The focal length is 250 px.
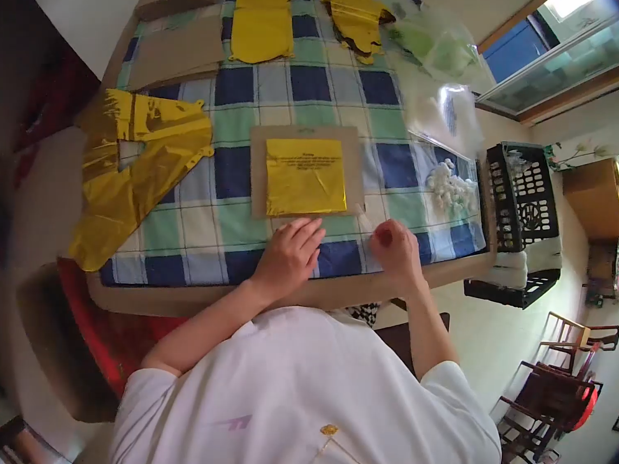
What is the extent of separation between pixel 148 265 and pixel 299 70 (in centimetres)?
46.1

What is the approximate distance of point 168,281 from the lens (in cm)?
36.5

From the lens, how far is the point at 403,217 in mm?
447

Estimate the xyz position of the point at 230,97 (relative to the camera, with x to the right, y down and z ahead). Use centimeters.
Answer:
(-14.1, -24.6, 39.8)

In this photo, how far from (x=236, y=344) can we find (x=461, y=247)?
47.5cm

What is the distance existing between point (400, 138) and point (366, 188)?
135mm

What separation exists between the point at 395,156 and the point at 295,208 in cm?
22.3

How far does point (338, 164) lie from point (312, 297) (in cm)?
23.0

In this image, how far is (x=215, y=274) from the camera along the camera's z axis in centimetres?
38.2

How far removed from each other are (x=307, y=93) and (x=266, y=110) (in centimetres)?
8.7

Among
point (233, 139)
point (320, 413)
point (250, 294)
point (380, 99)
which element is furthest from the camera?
point (380, 99)

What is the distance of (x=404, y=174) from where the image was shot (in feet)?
1.495

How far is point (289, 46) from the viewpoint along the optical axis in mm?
423

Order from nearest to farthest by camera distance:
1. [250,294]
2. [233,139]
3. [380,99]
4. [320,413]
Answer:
1. [320,413]
2. [250,294]
3. [233,139]
4. [380,99]

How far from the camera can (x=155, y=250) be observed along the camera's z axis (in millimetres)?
367

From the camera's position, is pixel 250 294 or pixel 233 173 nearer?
pixel 250 294

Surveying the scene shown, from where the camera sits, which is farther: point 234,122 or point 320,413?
point 234,122

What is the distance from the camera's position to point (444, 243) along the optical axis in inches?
18.14

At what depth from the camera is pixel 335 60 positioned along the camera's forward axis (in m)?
0.441

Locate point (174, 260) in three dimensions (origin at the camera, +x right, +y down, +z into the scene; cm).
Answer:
(-22.2, 4.7, 37.5)

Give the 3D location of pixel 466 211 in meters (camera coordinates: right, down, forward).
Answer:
(0.355, -0.044, 0.491)

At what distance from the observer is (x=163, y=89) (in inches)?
14.69
